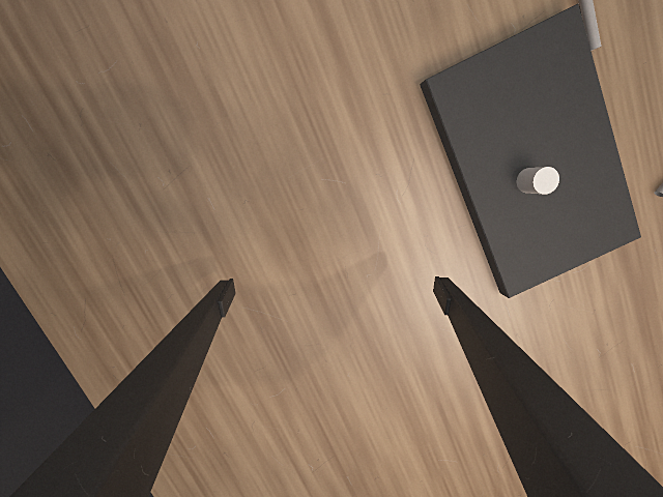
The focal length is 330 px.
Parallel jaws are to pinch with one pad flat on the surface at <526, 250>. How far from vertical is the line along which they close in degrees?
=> 0 deg
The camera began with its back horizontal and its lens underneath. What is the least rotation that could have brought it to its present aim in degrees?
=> 12 deg
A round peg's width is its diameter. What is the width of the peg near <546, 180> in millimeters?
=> 13 millimetres
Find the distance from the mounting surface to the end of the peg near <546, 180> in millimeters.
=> 14 millimetres
